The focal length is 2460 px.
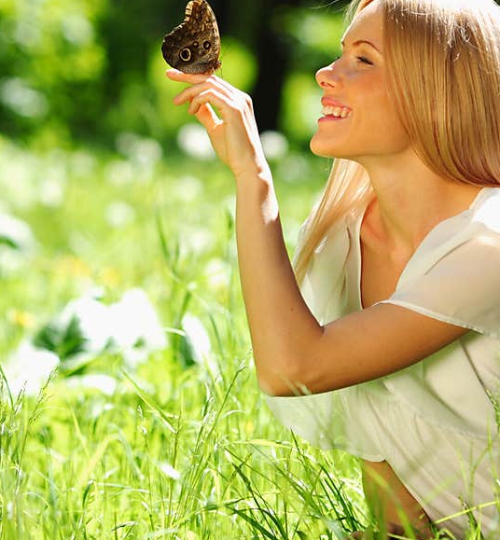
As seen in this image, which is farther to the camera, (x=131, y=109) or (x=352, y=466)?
(x=131, y=109)

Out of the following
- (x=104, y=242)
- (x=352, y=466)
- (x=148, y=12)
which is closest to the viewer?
(x=352, y=466)

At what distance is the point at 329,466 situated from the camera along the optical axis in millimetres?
4761

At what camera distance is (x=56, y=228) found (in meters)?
11.7

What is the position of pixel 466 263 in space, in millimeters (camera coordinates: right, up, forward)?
(340, 10, 3847)

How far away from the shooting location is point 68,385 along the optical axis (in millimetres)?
5441

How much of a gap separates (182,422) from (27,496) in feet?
1.04

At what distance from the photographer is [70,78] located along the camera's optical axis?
62.9 feet

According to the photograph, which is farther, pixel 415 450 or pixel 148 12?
pixel 148 12

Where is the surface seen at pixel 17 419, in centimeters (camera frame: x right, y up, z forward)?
(-38, -24, 396)

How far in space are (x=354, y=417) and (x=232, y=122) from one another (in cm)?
63

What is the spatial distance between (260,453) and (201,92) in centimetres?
62

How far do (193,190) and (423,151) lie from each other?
25.8 feet

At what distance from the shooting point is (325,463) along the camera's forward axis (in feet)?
15.2

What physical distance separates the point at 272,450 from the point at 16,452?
87 centimetres

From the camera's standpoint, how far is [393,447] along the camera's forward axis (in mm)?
4194

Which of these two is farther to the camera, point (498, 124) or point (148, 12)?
point (148, 12)

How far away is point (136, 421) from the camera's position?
5.11 meters

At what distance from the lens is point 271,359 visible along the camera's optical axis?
3.91 m

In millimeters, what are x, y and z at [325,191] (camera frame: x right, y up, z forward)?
(148, 155, 4848)

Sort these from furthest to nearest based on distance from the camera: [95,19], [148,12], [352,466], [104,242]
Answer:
[148,12], [95,19], [104,242], [352,466]

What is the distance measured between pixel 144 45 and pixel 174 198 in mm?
12248

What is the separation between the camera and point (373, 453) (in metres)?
4.29
